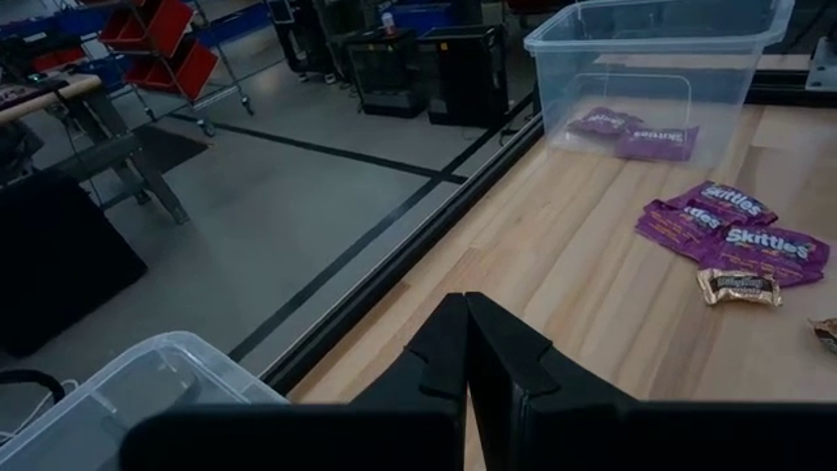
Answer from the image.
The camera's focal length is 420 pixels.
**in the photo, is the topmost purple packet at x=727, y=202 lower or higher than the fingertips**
higher

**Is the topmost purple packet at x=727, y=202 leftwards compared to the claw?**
no

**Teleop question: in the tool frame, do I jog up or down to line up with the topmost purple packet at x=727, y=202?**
down

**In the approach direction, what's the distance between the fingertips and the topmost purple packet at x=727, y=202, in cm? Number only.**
30.7

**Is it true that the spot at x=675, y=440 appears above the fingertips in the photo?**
no

